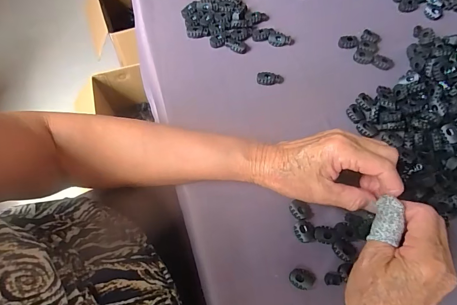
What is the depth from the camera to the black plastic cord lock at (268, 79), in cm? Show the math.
Edges: (256, 79), (284, 79)
Real size across the view ≈ 3.4 cm
Size in pixels = 284 - 256 = 28 px
Focal length ≈ 320 px
Distance from the camera = focal length × real size / size in pixels = 320 × 3.4 / 28 = 38.9 cm
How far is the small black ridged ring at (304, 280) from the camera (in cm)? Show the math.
Edges: (288, 279), (316, 279)
Real size across the view ≈ 2.6 cm
Size in pixels = 316 - 288 = 28 px
Distance from the camera = focal length × real size / size in pixels = 320 × 2.6 / 28 = 29.7 cm
